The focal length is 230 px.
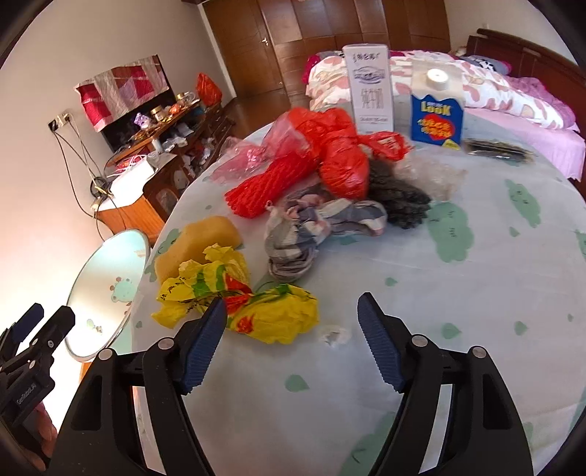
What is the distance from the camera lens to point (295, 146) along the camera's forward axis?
0.21 metres

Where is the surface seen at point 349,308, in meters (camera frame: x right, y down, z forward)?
(0.039, 0.044, 0.140)

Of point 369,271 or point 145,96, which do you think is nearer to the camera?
point 369,271

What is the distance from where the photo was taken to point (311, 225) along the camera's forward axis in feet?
0.52

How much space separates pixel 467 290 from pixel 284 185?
7.34 inches

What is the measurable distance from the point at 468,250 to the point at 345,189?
111 mm

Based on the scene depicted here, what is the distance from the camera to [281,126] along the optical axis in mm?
196

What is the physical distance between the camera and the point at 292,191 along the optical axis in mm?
230

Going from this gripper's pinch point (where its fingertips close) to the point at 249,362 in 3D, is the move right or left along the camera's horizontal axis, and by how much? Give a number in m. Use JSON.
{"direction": "left", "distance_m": 0.027}

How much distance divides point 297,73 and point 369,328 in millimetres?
3569

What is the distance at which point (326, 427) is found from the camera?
92 millimetres

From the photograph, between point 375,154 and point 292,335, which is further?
point 375,154

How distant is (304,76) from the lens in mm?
1461

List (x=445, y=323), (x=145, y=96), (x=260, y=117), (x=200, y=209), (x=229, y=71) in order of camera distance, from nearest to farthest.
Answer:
(x=445, y=323)
(x=200, y=209)
(x=145, y=96)
(x=260, y=117)
(x=229, y=71)

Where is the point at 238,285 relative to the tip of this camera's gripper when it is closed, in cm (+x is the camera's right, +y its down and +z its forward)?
(-3.4, -0.7, 1.3)

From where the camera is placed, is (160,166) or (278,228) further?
(160,166)

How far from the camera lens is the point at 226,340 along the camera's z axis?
5.56 inches

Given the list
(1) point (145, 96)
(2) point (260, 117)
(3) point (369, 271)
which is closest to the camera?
(3) point (369, 271)

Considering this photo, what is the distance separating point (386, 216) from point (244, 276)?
0.11 meters

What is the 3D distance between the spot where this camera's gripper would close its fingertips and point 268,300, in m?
0.01

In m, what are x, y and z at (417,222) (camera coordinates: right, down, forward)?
(0.105, -0.015, 0.164)

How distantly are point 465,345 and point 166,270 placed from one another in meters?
0.23

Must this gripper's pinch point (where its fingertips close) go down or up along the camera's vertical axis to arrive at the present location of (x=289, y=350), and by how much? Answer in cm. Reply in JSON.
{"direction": "down", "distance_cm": 3.3}

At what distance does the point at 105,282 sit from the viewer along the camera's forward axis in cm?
31.2

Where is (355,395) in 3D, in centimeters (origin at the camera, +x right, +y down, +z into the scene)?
(3.7, 8.8, 10.2)

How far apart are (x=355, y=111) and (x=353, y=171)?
0.542 ft

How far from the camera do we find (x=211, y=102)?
1645 millimetres
